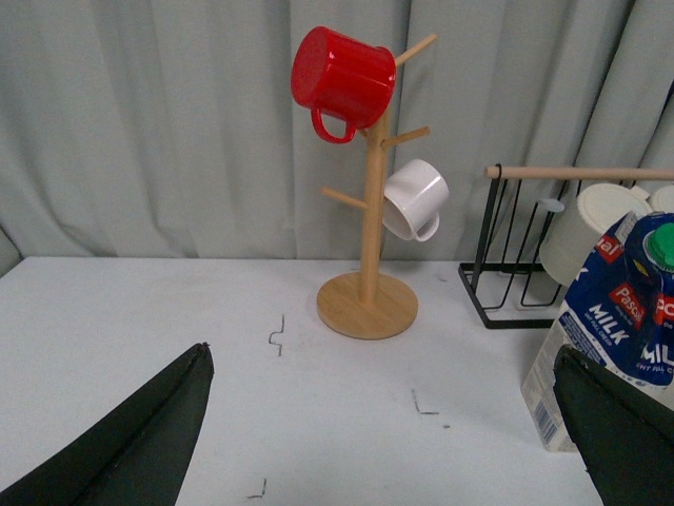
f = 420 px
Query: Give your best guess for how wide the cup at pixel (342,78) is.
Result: I'd say 8.9 cm.
